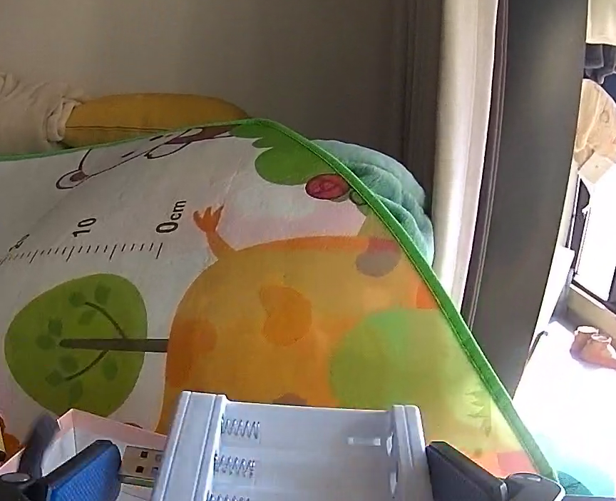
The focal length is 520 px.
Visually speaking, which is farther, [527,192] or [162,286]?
[527,192]

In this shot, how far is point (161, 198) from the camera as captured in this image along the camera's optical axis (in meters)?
0.546

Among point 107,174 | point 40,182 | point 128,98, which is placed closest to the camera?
point 107,174

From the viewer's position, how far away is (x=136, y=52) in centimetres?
120.5

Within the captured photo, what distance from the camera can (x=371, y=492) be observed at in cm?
11.6

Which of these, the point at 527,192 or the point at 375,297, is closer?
the point at 375,297

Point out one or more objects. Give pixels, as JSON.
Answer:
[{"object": "box", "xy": [90, 427]}]

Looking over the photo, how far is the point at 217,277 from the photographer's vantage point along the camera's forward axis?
45.7 cm

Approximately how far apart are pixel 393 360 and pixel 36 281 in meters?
0.355

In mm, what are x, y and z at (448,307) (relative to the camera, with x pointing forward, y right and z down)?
(433, 118, 45)

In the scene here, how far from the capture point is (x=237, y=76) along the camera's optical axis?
4.006 ft

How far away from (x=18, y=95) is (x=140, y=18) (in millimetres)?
384

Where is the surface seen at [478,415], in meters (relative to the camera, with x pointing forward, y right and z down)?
(0.396, 0.138, 0.128)

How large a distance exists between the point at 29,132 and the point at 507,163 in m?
0.917

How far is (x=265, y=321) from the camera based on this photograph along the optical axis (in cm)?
43.0

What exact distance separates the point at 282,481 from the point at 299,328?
0.308m

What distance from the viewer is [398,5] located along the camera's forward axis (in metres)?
0.906

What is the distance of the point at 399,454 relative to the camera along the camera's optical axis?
123mm
